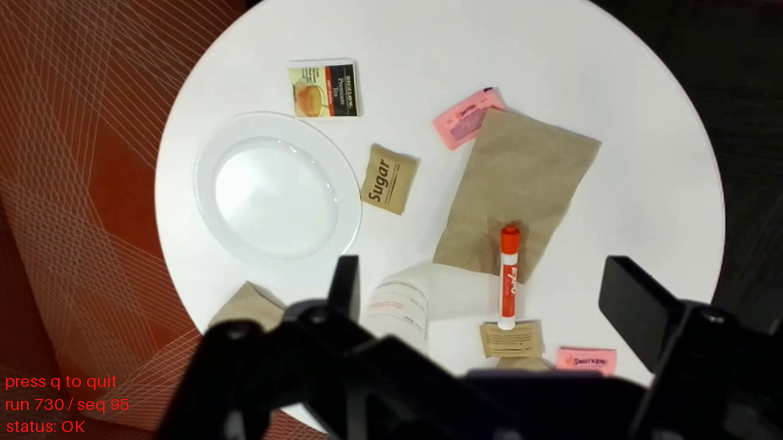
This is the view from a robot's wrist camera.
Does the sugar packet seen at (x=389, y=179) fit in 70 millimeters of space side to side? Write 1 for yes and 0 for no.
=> 1
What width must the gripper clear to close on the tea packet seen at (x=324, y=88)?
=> ~63 millimeters
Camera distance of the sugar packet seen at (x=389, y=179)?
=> ~444 millimeters
